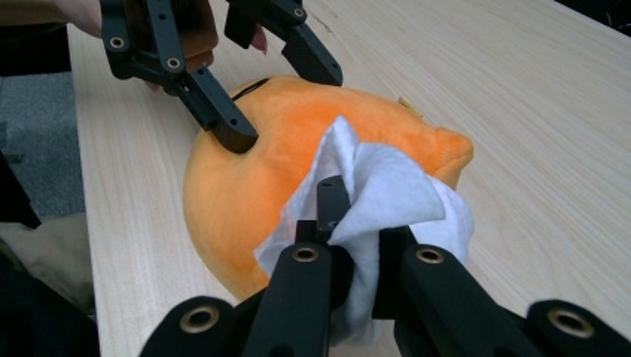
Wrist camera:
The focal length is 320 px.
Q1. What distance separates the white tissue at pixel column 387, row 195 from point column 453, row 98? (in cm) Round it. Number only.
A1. 26

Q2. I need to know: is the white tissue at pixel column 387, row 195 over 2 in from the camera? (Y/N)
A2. Y

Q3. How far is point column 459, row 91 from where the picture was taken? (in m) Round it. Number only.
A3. 0.31

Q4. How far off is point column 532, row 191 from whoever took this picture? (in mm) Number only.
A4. 238

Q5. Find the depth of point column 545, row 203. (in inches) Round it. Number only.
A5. 9

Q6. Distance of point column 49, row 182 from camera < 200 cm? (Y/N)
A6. Y

